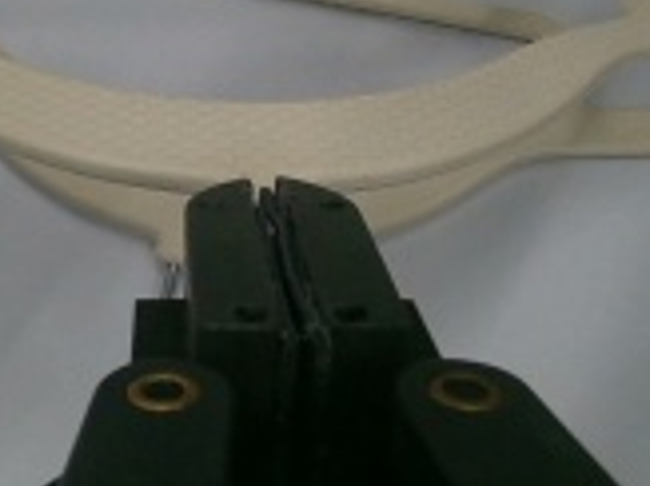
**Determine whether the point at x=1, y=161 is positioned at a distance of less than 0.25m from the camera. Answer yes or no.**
Yes.

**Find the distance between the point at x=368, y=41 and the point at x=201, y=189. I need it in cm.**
10.1

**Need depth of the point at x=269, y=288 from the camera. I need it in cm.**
8.3

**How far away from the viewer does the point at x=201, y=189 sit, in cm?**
10.8

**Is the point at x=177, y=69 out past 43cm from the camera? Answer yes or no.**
No.

